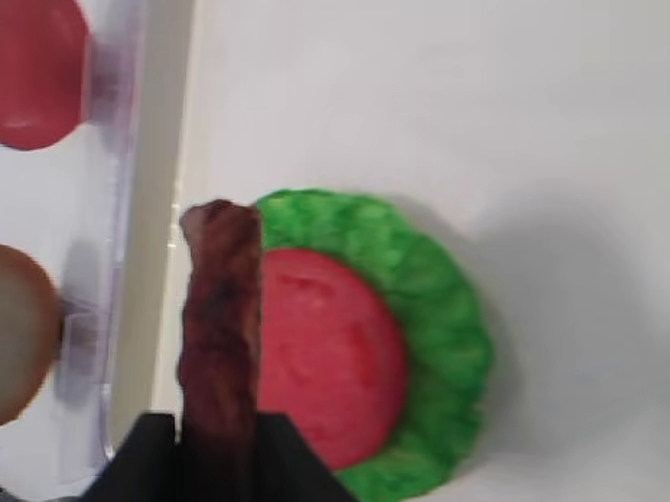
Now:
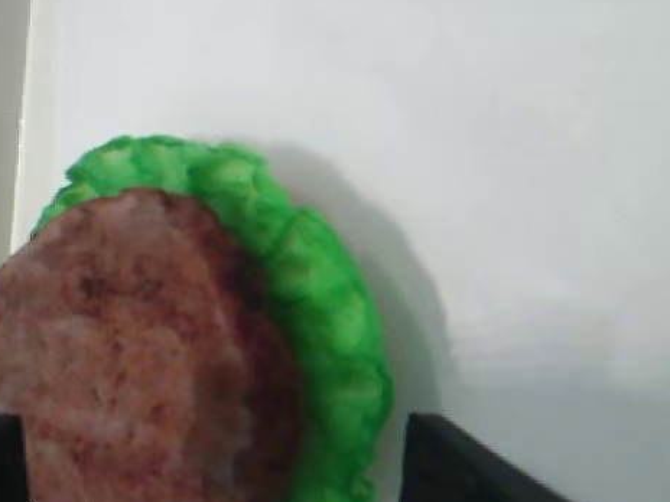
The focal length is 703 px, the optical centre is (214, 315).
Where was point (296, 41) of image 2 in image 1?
[406, 123]
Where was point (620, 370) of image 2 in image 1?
[633, 333]
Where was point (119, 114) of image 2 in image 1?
[264, 170]
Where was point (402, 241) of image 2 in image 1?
[484, 256]
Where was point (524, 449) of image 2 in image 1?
[572, 389]
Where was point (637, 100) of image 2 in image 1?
[638, 167]
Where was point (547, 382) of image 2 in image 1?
[586, 344]
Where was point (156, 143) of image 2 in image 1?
[311, 194]
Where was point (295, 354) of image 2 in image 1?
[419, 330]
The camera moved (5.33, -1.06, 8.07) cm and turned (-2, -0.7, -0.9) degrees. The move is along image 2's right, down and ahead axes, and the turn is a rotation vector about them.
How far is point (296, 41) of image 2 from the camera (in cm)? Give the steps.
In image 1: (406, 123)
Lens distortion: small
Corrected for the turn = (406, 123) rotated by (2, 0.7, 0.9) degrees = (421, 99)
Disparity in x = 421 − 296 = 125 px
Pixels from centre = 421 − 214 = 207 px
Depth = (focal length × move right − pixels from centre × move ahead) / disparity = (703 × 5.33 − 207 × 8.07) / 125 = (3746.99 − 1670.49) / 125 = 2076.5 / 125 = 16.6 cm
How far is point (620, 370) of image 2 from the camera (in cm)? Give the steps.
In image 1: (633, 333)
Lens distortion: small
Corrected for the turn = (633, 333) rotated by (2, 0.7, 0.9) degrees = (644, 315)
Disparity in y = 315 − 370 = -55 px
Pixels from centre = 315 − 315 = 0 px
Depth = (focal length × move down − pixels from centre × move ahead) / disparity = (703 × (-1.06) − 0 × 8.07) / (-55) = (-745.18 − 0) / (-55) = -745.18 / (-55) = 13.5 cm
